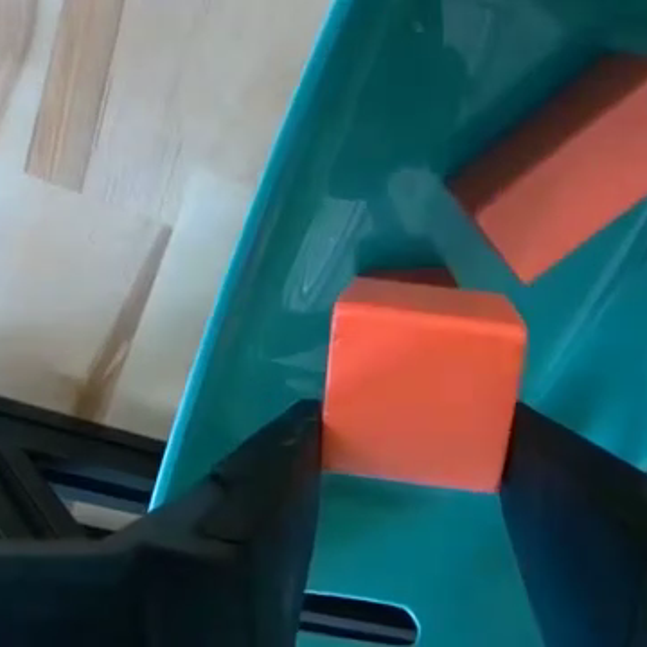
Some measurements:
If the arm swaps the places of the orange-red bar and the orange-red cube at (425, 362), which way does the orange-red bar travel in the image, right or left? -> left
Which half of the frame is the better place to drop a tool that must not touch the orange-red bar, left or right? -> left
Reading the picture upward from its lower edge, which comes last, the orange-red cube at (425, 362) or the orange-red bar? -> the orange-red bar
